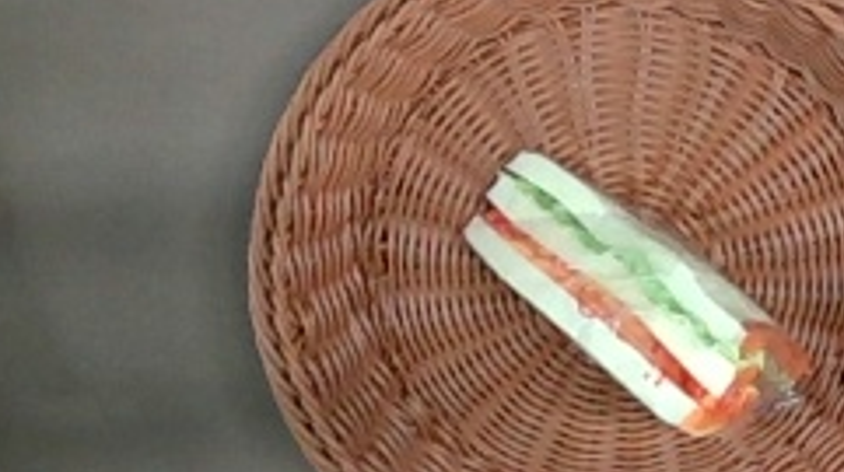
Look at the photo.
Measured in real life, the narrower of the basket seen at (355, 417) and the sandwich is the sandwich.
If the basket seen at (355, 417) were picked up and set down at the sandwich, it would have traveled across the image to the right.
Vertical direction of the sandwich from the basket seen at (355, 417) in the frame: up
